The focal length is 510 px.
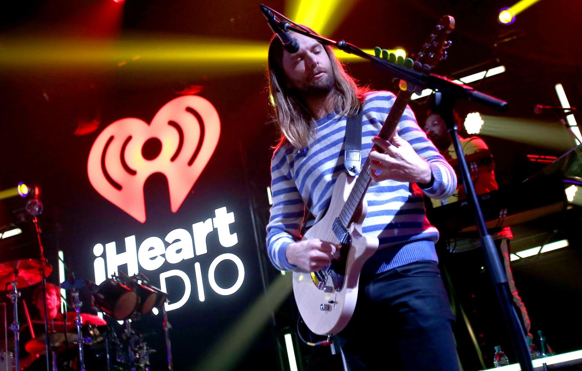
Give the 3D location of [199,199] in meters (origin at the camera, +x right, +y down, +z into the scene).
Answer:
(-1.32, 0.21, 7.41)

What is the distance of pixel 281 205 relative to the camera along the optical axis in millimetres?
2398

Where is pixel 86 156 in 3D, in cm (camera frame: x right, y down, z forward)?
(-337, -48, 842)

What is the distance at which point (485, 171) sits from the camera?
16.6 ft

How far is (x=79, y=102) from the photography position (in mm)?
8260

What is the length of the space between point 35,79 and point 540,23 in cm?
751

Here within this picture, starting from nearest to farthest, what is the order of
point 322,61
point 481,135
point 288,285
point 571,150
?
point 322,61
point 571,150
point 288,285
point 481,135

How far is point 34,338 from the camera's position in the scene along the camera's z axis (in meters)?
6.50

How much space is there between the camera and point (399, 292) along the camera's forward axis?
5.83 ft

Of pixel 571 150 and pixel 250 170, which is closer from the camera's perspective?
pixel 571 150

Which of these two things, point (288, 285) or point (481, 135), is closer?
point (288, 285)

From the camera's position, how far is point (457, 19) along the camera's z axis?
6.77 metres

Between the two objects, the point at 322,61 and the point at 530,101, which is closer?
the point at 322,61

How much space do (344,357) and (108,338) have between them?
17.0 ft

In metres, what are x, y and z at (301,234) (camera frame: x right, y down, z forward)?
(0.05, 0.24, 2.46)

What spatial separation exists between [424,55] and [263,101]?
19.0ft

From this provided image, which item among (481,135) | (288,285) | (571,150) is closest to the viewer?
(571,150)

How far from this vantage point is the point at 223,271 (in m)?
6.92

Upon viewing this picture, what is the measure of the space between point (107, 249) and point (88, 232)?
51cm

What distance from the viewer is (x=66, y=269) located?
318 inches

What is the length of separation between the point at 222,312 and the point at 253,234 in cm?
111

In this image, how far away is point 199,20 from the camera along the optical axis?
7506mm

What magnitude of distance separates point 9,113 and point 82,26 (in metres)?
2.27
